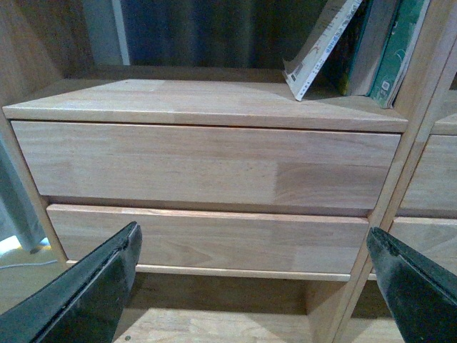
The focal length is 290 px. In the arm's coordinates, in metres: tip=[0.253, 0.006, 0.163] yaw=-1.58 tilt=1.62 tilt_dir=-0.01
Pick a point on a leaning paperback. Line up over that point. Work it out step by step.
Leaning paperback: pixel (318, 49)
Spot straight below the gripper: below the picture
Error right in the picture ≈ 0.127 m
Error up in the picture ≈ 0.389 m
Picture right, in the arm's axes = (cos(yaw), sin(yaw)) = (cos(-1.58), sin(-1.58)) = (-0.009, -1.000)
Picture up, in the arm's axes = (-sin(yaw), cos(yaw)) = (1.000, -0.009)
Move = error right × picture right + error up × picture up = 0.127 × (-0.009, -1.000) + 0.389 × (1.000, -0.009) = (0.388, -0.131) m
Goal = tip + move = (0.253, 0.006) + (0.388, -0.131) = (0.641, -0.125) m
Distance to move = √(0.388² + (-0.131)²) = 0.410 m
Already lined up (within 0.02 m)? 0.410 ≥ 0.02, so no
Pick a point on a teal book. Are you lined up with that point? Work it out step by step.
Teal book: pixel (396, 54)
Spot straight below the gripper: below the picture
Error right in the picture ≈ 0.227 m
Error up in the picture ≈ 0.350 m
Picture right, in the arm's axes = (cos(yaw), sin(yaw)) = (cos(-1.58), sin(-1.58)) = (-0.009, -1.000)
Picture up, in the arm's axes = (-sin(yaw), cos(yaw)) = (1.000, -0.009)
Move = error right × picture right + error up × picture up = 0.227 × (-0.009, -1.000) + 0.350 × (1.000, -0.009) = (0.348, -0.230) m
Goal = tip + move = (0.253, 0.006) + (0.348, -0.230) = (0.601, -0.224) m
Distance to move = √(0.348² + (-0.230)²) = 0.417 m
Lined up (within 0.02 m)? 0.417 ≥ 0.02, so no
